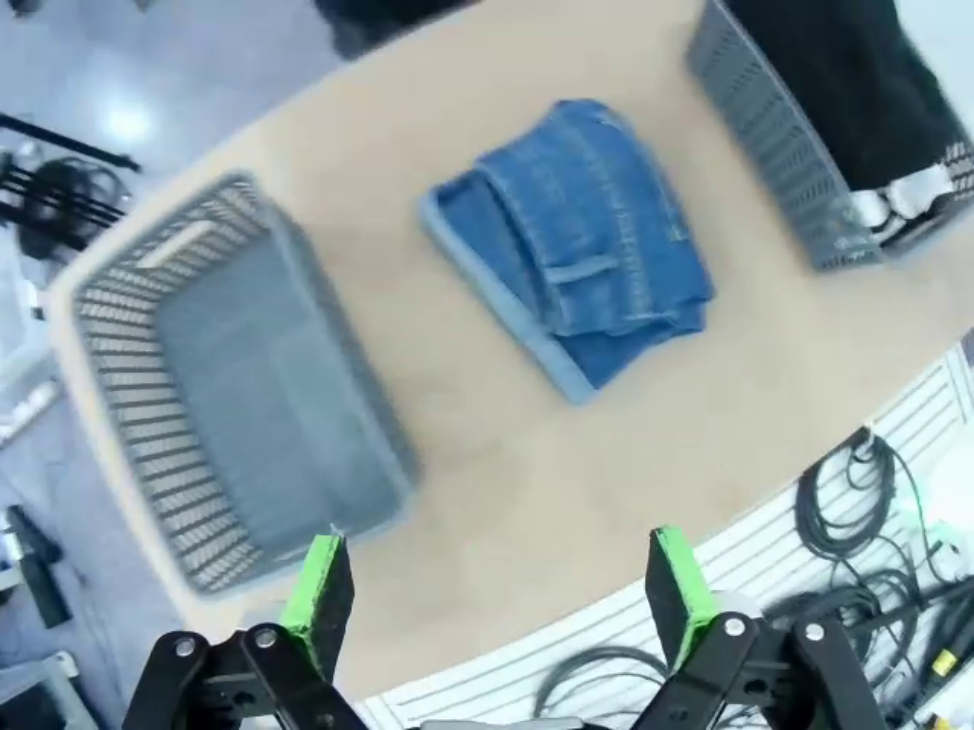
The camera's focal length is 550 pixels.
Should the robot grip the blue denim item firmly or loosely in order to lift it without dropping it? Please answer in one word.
Firmly
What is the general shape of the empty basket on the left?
Rectangular with rounded corners
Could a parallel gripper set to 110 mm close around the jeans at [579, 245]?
nope
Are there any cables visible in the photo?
Yes, there are.
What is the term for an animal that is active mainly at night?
A nocturnal animal
